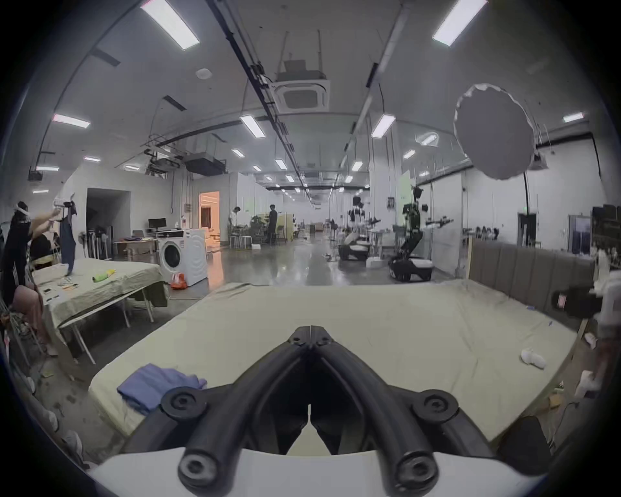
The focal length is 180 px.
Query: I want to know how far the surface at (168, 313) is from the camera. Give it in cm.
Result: 147.0 cm
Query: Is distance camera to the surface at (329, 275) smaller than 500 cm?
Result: yes
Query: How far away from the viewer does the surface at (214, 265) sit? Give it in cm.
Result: 387.5 cm
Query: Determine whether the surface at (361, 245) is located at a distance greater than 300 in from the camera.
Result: no
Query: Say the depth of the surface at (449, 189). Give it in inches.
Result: 99.9 in
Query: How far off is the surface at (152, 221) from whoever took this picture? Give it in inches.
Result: 205.2 in
